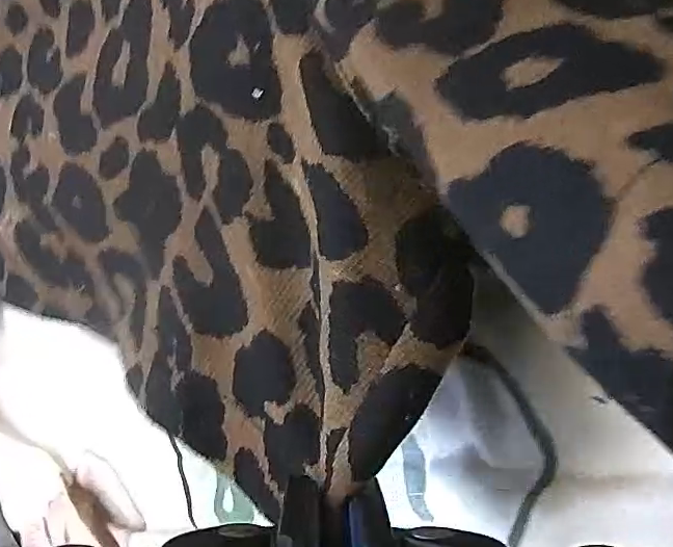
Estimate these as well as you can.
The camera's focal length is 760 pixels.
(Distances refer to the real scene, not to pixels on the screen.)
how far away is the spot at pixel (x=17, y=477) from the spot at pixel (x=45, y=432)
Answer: 82 mm
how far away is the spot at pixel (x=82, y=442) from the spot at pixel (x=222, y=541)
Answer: 293 mm
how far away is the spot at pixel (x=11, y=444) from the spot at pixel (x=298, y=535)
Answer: 385 mm
